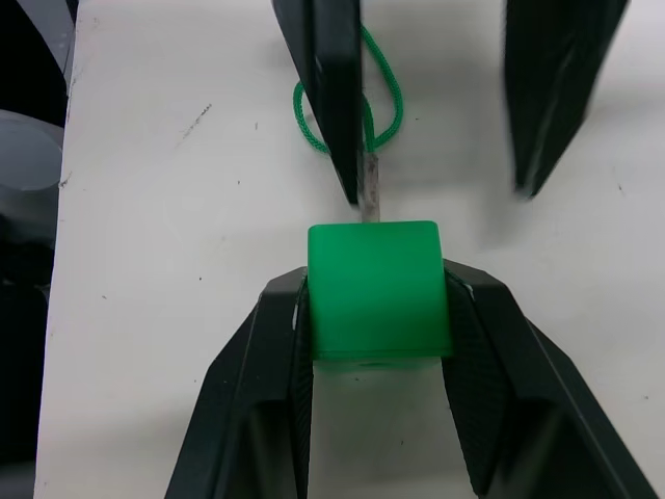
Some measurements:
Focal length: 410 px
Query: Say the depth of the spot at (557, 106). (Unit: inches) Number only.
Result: 3.0
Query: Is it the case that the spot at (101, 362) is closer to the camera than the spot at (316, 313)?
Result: nope
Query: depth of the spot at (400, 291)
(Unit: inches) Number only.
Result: 3.2
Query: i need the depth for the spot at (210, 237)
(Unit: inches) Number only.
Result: 4.6
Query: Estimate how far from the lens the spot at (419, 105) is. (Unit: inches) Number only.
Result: 5.1
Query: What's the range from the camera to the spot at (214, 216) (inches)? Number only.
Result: 4.7
